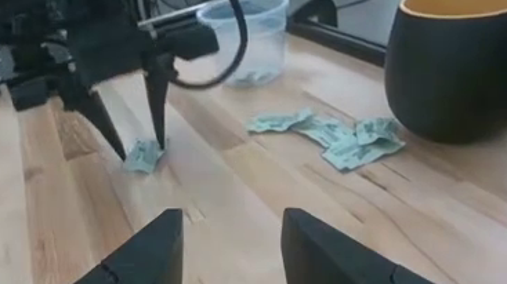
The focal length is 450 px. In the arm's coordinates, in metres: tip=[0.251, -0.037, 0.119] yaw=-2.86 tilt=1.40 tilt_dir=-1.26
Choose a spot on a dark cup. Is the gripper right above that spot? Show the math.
Dark cup: at (463, 55)
Where the gripper would land: below the picture
Error right in the picture ≈ 0.168 m
Error up in the picture ≈ 0.209 m
Picture right, in the arm's axes = (cos(yaw), sin(yaw)) = (cos(-2.86), sin(-2.86)) = (-0.961, -0.278)
Picture up, in the arm's axes = (-sin(yaw), cos(yaw)) = (0.278, -0.961)
Move = error right · picture right + error up · picture up = 0.168 · (-0.961, -0.278) + 0.209 · (0.278, -0.961) = (-0.103, -0.248) m
New position = tip + move = (0.251, -0.037) + (-0.103, -0.248) = (0.148, -0.285) m
Length of the move = √((-0.103)² + (-0.248)²) = 0.269 m
Lined up (within 0.02 m)? 0.269 ≥ 0.02, so no
